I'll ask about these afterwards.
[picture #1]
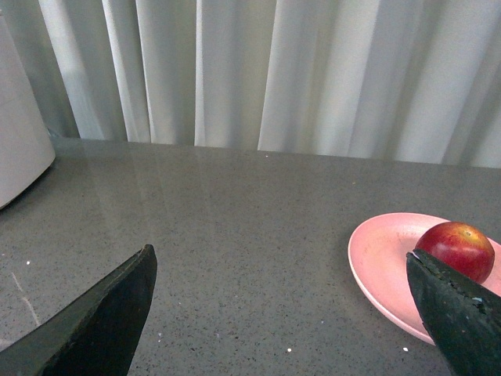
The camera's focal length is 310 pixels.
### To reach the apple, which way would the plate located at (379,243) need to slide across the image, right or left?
Right.

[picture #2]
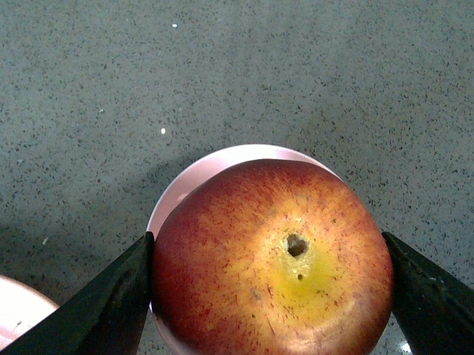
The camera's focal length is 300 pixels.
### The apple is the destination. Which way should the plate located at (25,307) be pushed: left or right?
Right.

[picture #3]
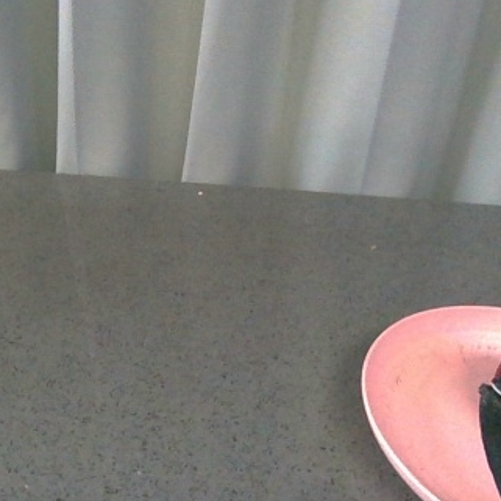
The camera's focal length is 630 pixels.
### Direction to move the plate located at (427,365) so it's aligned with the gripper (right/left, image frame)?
Left.

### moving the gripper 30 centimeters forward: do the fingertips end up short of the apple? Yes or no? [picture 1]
No.

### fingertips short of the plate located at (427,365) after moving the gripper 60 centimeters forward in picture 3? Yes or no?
No.

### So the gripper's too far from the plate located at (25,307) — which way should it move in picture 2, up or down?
Down.

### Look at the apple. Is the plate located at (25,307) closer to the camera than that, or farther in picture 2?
Farther.

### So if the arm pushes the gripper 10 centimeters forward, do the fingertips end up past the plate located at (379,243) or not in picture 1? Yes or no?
No.

